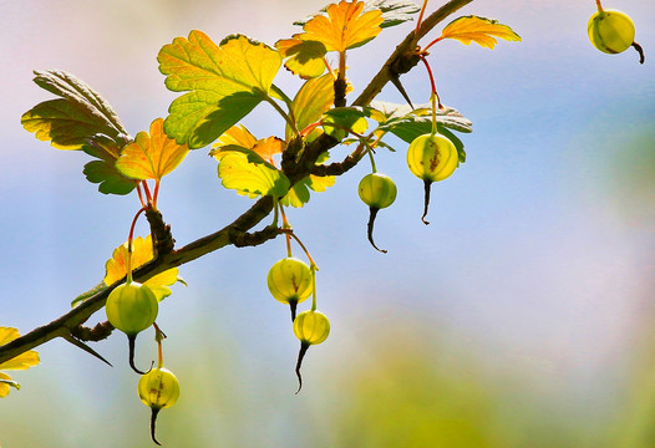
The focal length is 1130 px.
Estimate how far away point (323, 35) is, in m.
0.255
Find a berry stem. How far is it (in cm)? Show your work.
Position in the image: (130, 244)
Edges: (126, 283), (143, 205)
Span in the image = √((143 − 126)² + (283 − 205)²) = 80 px
Actual span ≈ 1.7 cm
Depth = focal length × actual span ÷ span in the image = 1130 × 1.7 ÷ 80 = 24.0 cm
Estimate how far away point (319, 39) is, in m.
0.256
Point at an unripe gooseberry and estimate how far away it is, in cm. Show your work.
Position in the image: (431, 161)
Edges: (424, 222), (435, 133)
Span in the image = √((435 − 424)² + (222 − 133)²) = 90 px
Actual span ≈ 1.9 cm
Depth = focal length × actual span ÷ span in the image = 1130 × 1.9 ÷ 90 = 23.9 cm
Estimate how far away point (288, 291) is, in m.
0.247
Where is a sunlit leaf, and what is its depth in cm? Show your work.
Position in the image: (214, 84)
Edges: (164, 125), (263, 44)
Span in the image = √((263 − 164)² + (125 − 44)²) = 128 px
Actual span ≈ 2.8 cm
Depth = focal length × actual span ÷ span in the image = 1130 × 2.8 ÷ 128 = 24.7 cm
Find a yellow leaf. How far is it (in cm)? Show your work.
Position in the image: (478, 31)
Edges: (443, 29), (519, 36)
Span in the image = √((519 − 443)² + (36 − 29)²) = 76 px
Actual span ≈ 1.7 cm
Depth = focal length × actual span ÷ span in the image = 1130 × 1.7 ÷ 76 = 25.3 cm
